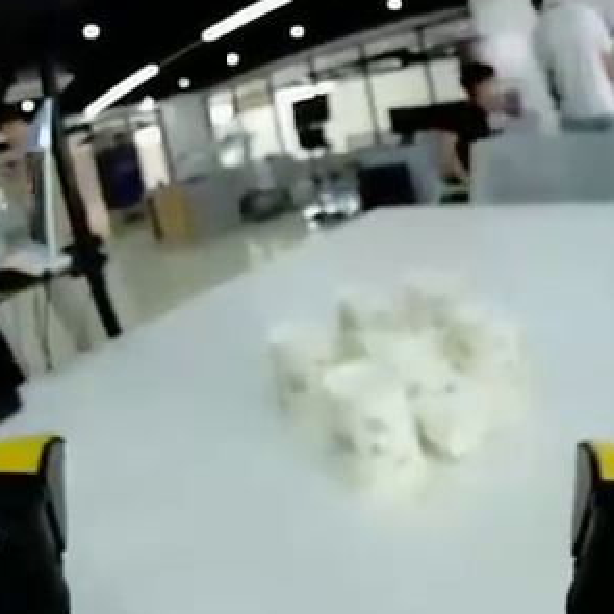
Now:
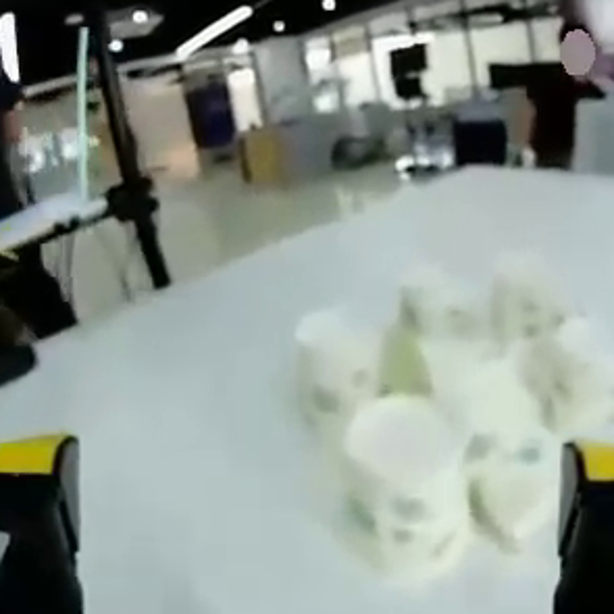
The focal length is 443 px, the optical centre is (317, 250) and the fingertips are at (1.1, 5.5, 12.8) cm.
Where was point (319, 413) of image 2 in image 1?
[292, 394]
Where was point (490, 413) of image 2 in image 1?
[417, 369]
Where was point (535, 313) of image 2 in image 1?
[443, 312]
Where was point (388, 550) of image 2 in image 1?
[365, 463]
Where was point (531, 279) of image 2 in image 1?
[443, 292]
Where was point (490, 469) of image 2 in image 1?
[424, 403]
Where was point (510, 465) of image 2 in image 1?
[438, 399]
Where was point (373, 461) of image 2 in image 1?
[348, 393]
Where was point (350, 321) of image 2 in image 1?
[307, 326]
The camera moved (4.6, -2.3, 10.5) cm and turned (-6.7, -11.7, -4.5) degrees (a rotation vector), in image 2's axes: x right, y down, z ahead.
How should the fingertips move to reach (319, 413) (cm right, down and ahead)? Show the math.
In image 1: (292, 394)
Lens distortion: small
Corrected for the turn = (292, 394) rotated by (6.7, 11.7, 4.5) degrees = (373, 340)
Disparity in y = 340 - 413 = -73 px
Pixels from centre = 340 - 250 = 90 px
Depth = (focal length × move down - pixels from centre × move ahead) / disparity = (443 × (-2.3) - 90 × 10.5) / (-73) = (-1018.9 - 945) / (-73) = -1963.9 / (-73) = 26.9 cm
Right of the camera ≈ 0.1 cm
Down from the camera ≈ 10.3 cm
From the fingertips = (right, down, depth) - fingertips = (0.1, 10.3, 26.9) - (1.1, 5.5, 12.8) = (-1.0, 4.8, 14.1) cm
Between the fingers? no
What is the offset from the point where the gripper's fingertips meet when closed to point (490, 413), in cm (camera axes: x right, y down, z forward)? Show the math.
In image 1: (417, 369)
Lens distortion: too large to triangulate
Depth by eye ≈ 20.5 cm
Right of the camera ≈ 8.9 cm
Down from the camera ≈ 8.4 cm
From the fingertips = (right, down, depth) - fingertips = (8.9, 8.4, 20.5) - (1.1, 5.5, 12.8) = (7.8, 2.9, 7.7) cm
Between the fingers? no
